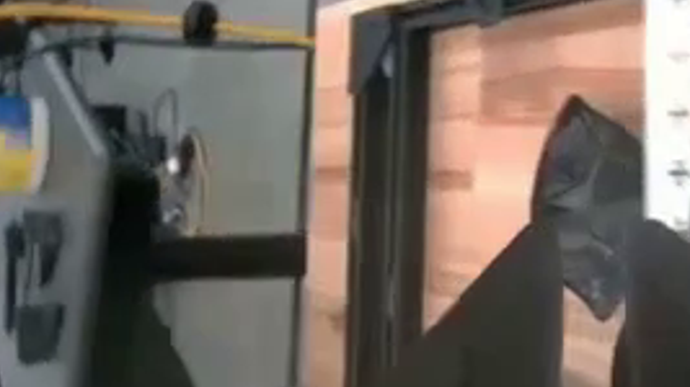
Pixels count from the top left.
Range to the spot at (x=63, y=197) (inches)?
35.2
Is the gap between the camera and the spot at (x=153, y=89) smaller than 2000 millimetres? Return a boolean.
False
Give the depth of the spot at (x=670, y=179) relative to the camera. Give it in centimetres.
21.8
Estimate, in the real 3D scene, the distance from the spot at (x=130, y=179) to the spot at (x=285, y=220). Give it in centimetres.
206.4
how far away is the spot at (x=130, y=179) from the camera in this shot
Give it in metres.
0.818
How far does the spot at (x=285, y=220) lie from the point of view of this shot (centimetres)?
288.0
